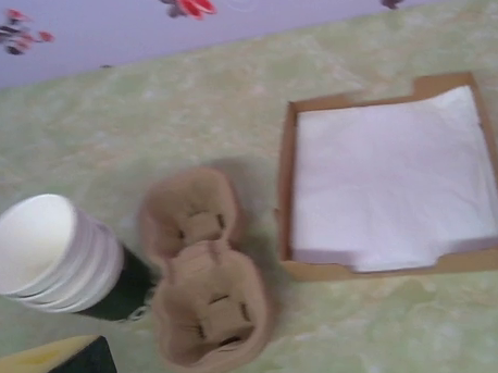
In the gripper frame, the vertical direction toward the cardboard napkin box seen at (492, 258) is down.
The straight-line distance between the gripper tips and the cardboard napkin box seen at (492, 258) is 32.2 centimeters.
